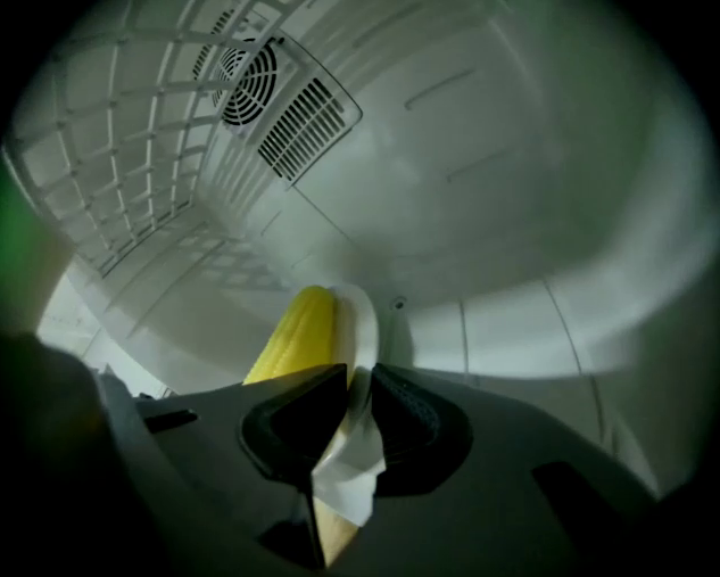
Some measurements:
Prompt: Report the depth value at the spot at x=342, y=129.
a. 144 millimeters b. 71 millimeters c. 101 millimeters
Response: c

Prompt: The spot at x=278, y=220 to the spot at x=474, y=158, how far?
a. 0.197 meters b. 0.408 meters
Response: a

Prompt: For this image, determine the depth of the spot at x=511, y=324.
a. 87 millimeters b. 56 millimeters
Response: a

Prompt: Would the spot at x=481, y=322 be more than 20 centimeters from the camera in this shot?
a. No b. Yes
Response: a

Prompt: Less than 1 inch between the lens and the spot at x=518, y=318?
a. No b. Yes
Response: a

